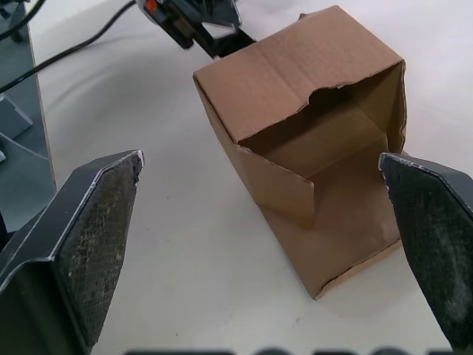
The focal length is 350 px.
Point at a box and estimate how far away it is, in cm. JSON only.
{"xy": [307, 162], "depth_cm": 23.5}
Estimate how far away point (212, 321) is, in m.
0.202
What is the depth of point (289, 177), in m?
0.176
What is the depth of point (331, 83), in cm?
18.7
